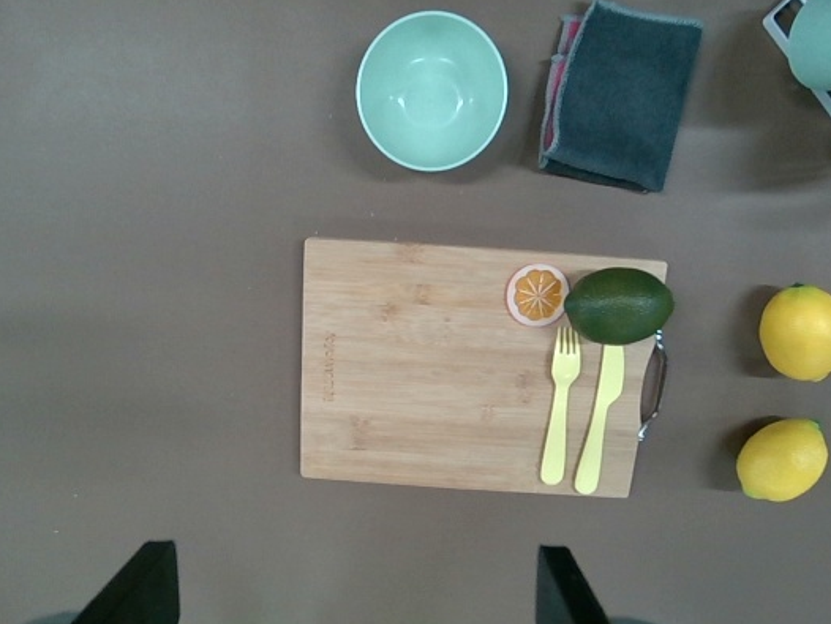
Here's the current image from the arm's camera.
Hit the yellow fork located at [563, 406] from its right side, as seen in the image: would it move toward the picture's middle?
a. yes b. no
a
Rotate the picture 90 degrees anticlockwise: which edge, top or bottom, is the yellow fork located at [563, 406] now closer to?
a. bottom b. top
b
